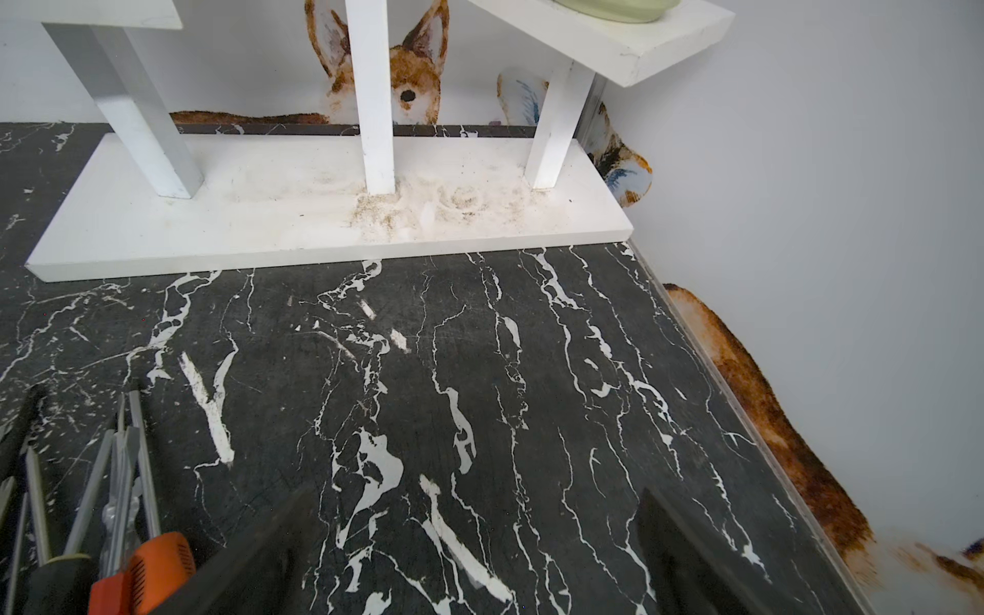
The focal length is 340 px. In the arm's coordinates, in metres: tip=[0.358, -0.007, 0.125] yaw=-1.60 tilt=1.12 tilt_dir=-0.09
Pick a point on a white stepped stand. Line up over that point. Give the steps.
White stepped stand: pixel (319, 213)
Where the gripper would land: (452, 550)
Gap right in the image ≈ -0.123 m
Gap up in the image ≈ 0.216 m
Image right, in the arm's axes = (cos(yaw), sin(yaw)) = (cos(-1.60), sin(-1.60)) = (-0.029, -1.000)
Image up, in the arm's axes = (-sin(yaw), cos(yaw)) = (1.000, -0.029)
Move = gap right × image right + gap up × image up = -0.123 × (-0.029, -1.000) + 0.216 × (1.000, -0.029) = (0.220, 0.117) m
New position = tip + move = (0.358, -0.007) + (0.220, 0.117) = (0.578, 0.110) m
Length of the move = √(0.220² + 0.117²) = 0.249 m
Lined up already (within 0.02 m)? 0.249 ≥ 0.02, so no
